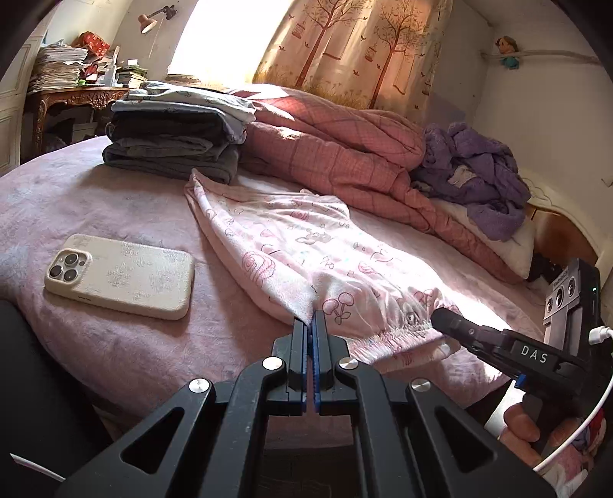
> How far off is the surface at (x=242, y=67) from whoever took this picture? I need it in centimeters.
104.0 centimeters
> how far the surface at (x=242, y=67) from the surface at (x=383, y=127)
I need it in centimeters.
105.7 centimeters
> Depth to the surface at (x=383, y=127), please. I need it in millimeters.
601 millimeters
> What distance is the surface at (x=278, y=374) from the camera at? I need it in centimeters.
7.5 centimeters
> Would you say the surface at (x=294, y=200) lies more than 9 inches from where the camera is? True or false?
true
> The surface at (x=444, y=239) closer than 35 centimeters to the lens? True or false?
false
